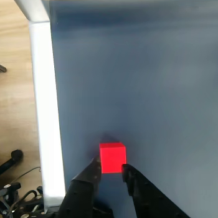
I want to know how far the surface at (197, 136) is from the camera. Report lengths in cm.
21.4 centimetres

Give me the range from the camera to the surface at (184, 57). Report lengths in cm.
22.0 centimetres

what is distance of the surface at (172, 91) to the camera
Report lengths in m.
0.215 metres

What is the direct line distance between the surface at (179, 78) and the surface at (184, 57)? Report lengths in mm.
29 millimetres

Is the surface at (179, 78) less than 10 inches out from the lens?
Yes

